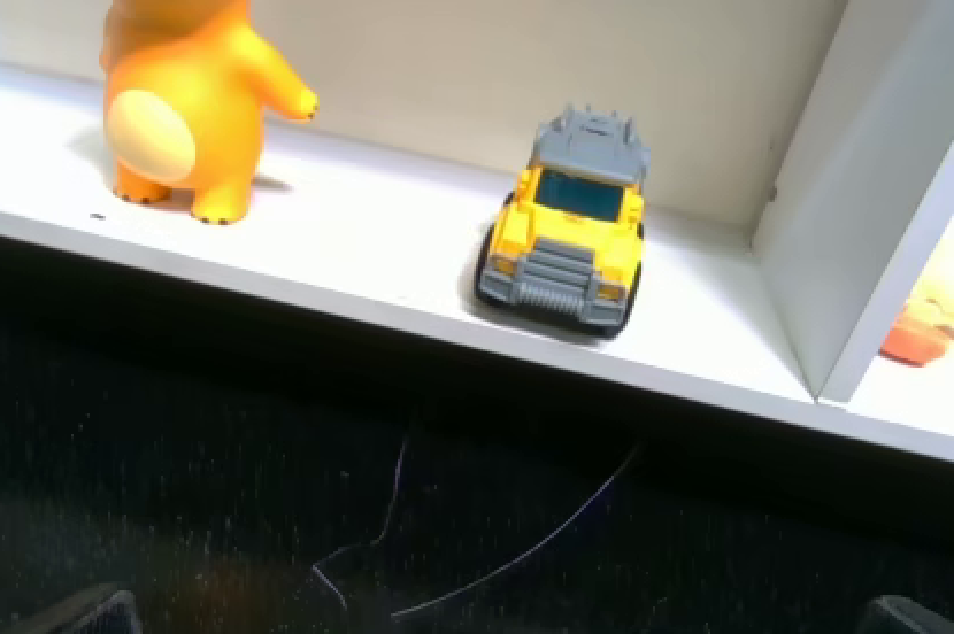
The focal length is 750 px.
camera depth of the yellow toy truck located at (566, 242) - 27.2 cm.
width across the yellow toy truck located at (566, 242) - 5.4 cm.
